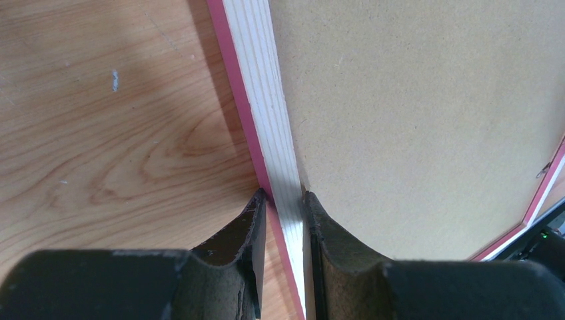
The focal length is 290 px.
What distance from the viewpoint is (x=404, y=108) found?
169 mm

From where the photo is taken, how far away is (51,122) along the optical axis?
0.094 metres

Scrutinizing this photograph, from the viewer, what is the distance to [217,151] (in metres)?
0.128

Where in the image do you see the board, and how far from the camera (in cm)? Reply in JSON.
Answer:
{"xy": [413, 113], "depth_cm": 17.5}

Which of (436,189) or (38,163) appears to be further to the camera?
(436,189)

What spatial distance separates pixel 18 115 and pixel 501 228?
0.445m

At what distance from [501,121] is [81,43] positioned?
0.901ft

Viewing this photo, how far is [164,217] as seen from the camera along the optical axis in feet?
0.431

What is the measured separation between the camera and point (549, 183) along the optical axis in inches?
13.11

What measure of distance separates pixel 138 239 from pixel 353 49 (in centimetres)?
13.2

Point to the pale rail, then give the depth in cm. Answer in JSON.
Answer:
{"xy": [260, 87], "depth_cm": 11.7}

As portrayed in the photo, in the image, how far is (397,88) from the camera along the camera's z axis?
16.0cm

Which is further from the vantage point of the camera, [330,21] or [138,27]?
[330,21]

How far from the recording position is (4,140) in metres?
0.090

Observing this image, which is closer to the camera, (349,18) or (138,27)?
(138,27)

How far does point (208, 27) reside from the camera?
0.103 m

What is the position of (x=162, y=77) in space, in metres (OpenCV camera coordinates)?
(-0.045, -0.031, 0.103)

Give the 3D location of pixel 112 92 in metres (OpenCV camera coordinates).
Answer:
(-0.060, -0.024, 0.098)

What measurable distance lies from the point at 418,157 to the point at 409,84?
0.195ft
